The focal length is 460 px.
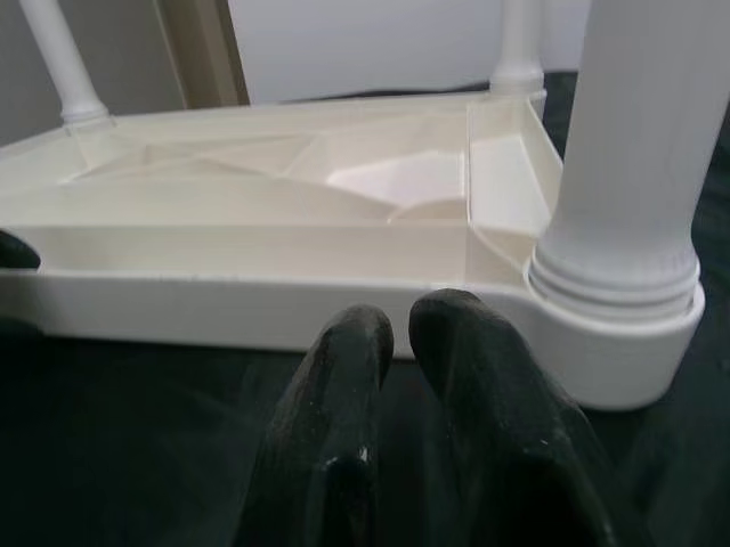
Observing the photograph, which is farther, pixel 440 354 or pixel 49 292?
pixel 49 292

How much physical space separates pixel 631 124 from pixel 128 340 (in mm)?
190

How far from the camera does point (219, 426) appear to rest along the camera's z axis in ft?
0.49

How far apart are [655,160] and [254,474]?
0.10 metres

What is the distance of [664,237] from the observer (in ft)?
0.36

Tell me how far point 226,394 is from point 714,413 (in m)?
0.15

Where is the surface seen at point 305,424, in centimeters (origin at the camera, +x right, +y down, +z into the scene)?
(-0.8, 2.1, 6.1)

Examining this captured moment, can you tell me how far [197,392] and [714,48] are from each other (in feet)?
0.57

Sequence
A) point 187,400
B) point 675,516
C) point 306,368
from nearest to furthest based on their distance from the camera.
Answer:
1. point 306,368
2. point 675,516
3. point 187,400

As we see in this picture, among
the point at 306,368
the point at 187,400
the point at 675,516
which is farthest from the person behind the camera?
the point at 187,400

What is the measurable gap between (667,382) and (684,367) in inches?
0.60

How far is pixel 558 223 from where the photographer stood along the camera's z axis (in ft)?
0.41

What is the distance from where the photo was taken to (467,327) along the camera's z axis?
0.260 ft

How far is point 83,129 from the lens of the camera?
412 millimetres

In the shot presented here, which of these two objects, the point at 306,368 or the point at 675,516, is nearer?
the point at 306,368

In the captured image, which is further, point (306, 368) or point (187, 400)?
point (187, 400)

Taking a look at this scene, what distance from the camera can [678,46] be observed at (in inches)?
3.61

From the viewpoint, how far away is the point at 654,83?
0.314 feet

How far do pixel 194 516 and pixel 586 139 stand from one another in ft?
0.44

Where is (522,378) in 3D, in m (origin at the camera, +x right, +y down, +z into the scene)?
(0.022, 0.016, 0.065)

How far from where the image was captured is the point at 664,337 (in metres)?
0.12

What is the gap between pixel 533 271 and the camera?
0.14 metres

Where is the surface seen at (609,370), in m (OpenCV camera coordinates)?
(0.065, 0.028, 0.122)
